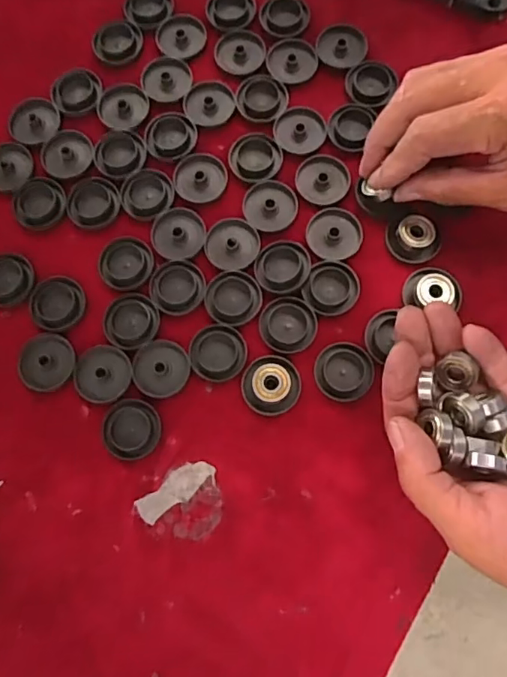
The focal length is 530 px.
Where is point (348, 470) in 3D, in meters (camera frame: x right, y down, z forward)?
(0.053, 0.074, 0.297)

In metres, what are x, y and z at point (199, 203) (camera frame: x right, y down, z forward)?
(-0.034, -0.084, 0.327)

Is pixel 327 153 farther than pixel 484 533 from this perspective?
Yes

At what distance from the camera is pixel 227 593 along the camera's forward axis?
11.08 inches

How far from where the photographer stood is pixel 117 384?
0.30 meters

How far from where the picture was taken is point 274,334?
30.9cm

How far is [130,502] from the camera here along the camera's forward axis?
11.64 inches

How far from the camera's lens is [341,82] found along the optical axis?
346mm

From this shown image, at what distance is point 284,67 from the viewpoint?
349 mm

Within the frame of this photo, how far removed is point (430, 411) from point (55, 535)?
214 millimetres

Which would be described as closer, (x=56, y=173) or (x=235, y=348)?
(x=235, y=348)

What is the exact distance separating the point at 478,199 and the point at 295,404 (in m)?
0.15

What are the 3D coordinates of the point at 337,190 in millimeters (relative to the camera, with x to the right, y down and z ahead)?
(52, -92, 327)

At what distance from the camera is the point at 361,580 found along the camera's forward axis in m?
0.28

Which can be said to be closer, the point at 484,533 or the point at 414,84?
the point at 484,533

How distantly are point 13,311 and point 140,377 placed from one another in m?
0.09

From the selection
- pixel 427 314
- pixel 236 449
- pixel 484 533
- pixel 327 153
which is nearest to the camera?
pixel 484 533

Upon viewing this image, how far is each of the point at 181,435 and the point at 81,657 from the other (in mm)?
125

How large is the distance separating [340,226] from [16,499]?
24.7 centimetres

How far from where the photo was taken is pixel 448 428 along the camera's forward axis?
256 mm

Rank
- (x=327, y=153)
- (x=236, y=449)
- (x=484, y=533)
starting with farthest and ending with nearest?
1. (x=327, y=153)
2. (x=236, y=449)
3. (x=484, y=533)

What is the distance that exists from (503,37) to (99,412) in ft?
1.18

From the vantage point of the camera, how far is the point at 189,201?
12.88 inches
